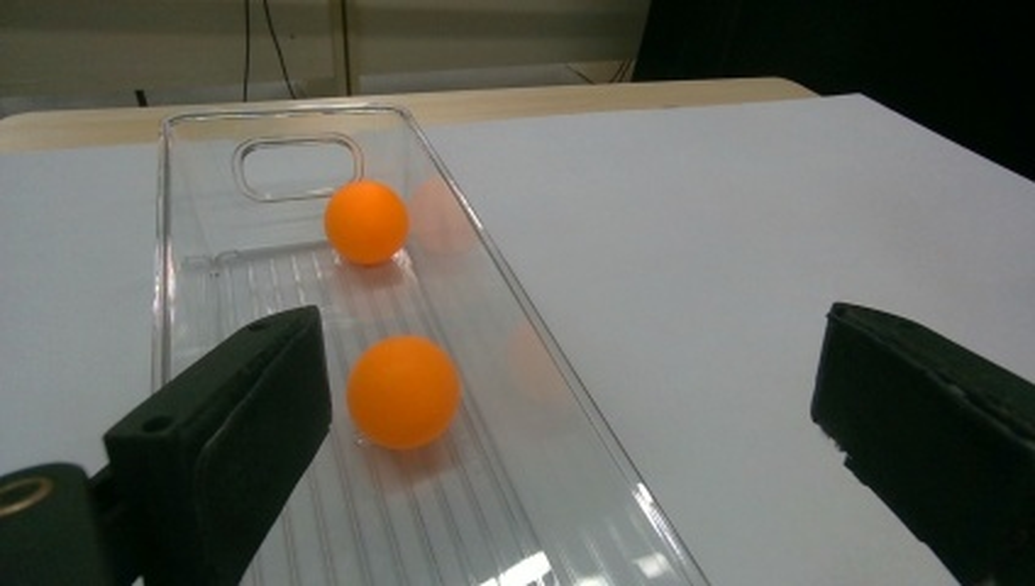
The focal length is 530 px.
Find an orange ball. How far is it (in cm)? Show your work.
Position in the image: (403, 379)
Endpoints: (347, 391), (460, 391)
Size in pixels = 460 - 347 = 113 px
True size ≈ 3.9 cm
Distance from the camera = focal length × true size / size in pixels = 530 × 3.9 / 113 = 18.3 cm
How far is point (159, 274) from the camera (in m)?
0.150
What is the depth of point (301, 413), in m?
0.080
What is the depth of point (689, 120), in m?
0.467
